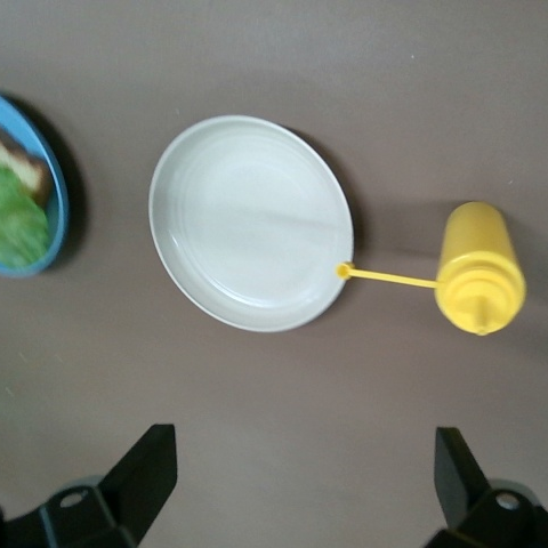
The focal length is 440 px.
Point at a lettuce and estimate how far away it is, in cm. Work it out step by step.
Location: (8, 222)
Endpoints: (10, 170), (10, 267)
Span in pixels = 267 - 170 = 97 px
Physical span ~ 10.7 cm
Depth = focal length * physical span / span in pixels = 440 * 10.7 / 97 = 48.5 cm
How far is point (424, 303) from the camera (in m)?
0.404
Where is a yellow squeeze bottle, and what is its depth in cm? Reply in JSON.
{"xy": [480, 290], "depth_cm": 23.3}
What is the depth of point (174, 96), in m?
0.398
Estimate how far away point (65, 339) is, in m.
0.548
